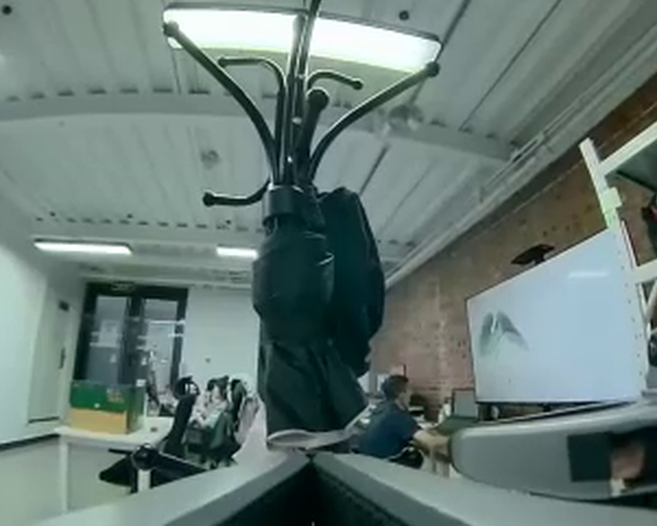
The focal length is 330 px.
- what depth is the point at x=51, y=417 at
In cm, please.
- I'd estimate 337.0cm.
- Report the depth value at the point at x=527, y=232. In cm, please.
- Its depth is about 226.7cm.
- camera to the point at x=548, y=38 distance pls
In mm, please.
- About 1555mm from the camera.
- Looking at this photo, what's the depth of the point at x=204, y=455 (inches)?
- Depth: 108.0in.
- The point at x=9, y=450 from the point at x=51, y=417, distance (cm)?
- Best guess: 96.0cm.
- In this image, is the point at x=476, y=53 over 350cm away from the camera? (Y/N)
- N.
